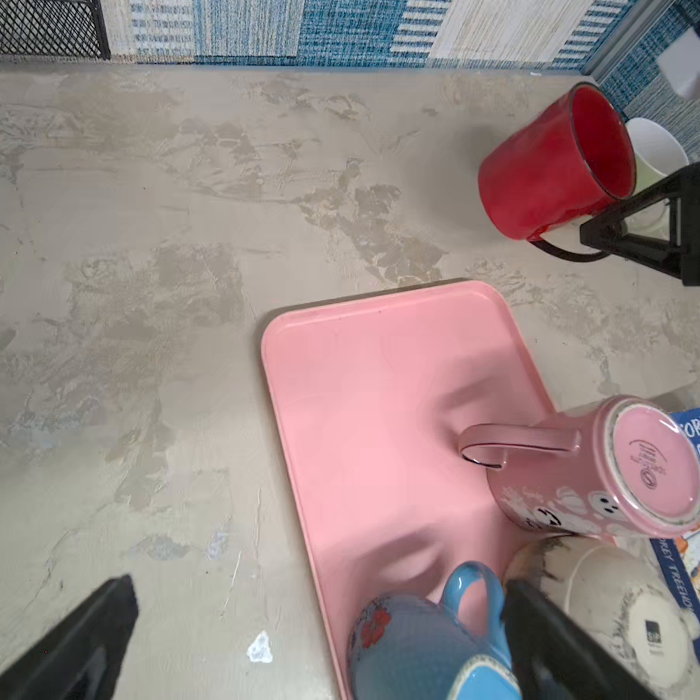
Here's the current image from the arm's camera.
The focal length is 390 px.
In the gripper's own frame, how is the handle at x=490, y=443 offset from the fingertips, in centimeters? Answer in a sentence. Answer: In the end effector's own frame, reaching the handle at x=490, y=443 takes a move of 13.9 centimeters to the right, 12.0 centimeters down and 17.8 centimeters forward.
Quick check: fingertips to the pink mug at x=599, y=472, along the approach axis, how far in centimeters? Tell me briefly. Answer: Estimated 12.2 centimeters.
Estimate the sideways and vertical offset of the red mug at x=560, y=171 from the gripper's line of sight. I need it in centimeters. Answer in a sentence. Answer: Shift it 19.7 centimeters to the right and 5.9 centimeters up.
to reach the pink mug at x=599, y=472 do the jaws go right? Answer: Yes
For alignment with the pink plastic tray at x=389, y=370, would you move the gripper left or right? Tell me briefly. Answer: Should be right.
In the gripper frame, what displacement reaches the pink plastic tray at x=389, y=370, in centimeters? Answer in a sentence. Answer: In the gripper's own frame, the offset from the fingertips to the pink plastic tray at x=389, y=370 is 7.0 centimeters to the right, 10.1 centimeters down and 25.1 centimeters forward.
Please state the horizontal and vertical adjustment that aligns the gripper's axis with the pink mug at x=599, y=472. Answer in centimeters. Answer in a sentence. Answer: The in-plane displacement from the gripper axis to the pink mug at x=599, y=472 amounts to 18.1 centimeters to the right and 9.4 centimeters down.
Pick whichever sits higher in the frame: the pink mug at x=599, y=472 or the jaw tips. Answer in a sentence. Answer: The pink mug at x=599, y=472 is higher in the frame.
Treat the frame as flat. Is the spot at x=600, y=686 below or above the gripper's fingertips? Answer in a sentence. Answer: The spot at x=600, y=686 appears below the gripper's fingertips in the frame.
